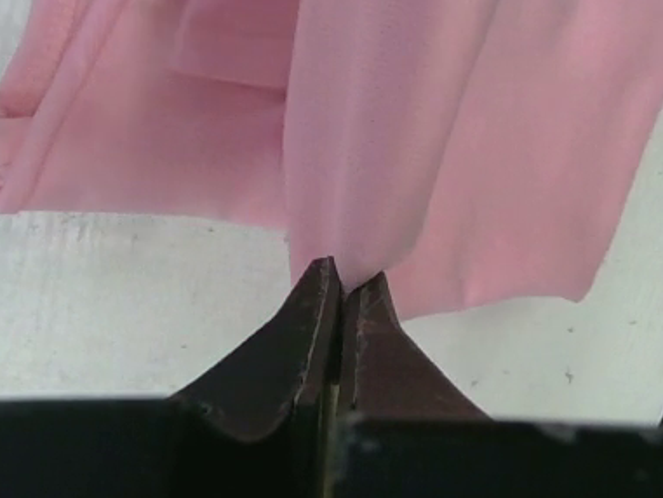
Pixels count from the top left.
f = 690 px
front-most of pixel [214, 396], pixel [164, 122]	pixel [214, 396]
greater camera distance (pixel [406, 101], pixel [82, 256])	pixel [82, 256]
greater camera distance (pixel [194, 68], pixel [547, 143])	pixel [547, 143]
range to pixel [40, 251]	24 cm
